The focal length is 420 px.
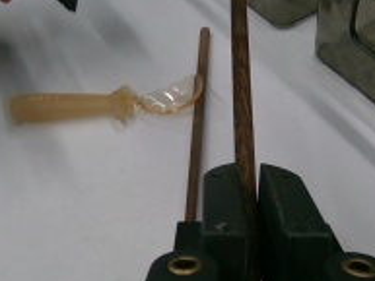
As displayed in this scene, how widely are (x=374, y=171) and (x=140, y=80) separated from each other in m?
0.159

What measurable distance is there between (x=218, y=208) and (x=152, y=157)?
165 mm

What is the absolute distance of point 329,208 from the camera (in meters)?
0.200

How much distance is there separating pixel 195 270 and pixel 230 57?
9.35 inches

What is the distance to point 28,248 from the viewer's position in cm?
21.8

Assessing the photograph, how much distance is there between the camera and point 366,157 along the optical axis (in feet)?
0.705

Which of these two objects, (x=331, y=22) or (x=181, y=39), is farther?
(x=181, y=39)

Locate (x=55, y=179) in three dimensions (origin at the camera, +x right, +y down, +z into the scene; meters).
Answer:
(-0.076, 0.023, 0.246)

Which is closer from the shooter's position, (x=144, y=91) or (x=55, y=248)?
(x=55, y=248)

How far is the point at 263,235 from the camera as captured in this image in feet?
0.269

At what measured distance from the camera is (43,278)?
206 mm

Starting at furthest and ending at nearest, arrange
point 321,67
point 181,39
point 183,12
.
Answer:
point 183,12 → point 181,39 → point 321,67

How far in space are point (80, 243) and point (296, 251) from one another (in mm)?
166

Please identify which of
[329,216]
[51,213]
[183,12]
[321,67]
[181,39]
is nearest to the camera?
[329,216]

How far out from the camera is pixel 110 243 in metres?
0.212

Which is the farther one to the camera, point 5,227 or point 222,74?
point 222,74

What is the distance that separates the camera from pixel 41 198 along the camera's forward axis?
0.239 m

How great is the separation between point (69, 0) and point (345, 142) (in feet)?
0.619

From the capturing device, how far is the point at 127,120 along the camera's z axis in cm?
26.6

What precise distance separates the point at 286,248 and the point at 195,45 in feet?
0.820

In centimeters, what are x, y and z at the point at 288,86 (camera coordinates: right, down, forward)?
(6.2, -3.3, 26.0)

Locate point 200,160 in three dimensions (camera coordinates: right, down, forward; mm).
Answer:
(8, 11, 236)

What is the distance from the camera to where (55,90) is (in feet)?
0.984
